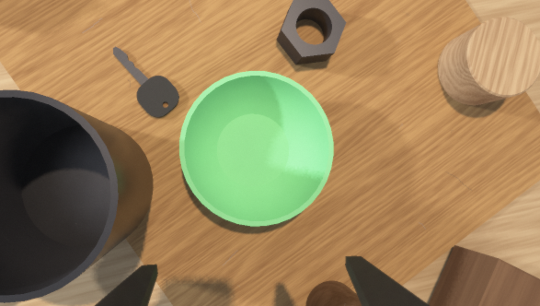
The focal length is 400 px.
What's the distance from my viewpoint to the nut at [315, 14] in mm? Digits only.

278

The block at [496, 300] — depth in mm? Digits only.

249

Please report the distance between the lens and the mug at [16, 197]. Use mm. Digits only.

242

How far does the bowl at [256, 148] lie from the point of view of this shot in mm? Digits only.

275

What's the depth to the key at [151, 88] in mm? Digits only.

267

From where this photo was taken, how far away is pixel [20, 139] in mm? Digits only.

226

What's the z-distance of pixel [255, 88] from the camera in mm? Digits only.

262

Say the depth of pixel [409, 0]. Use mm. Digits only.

301

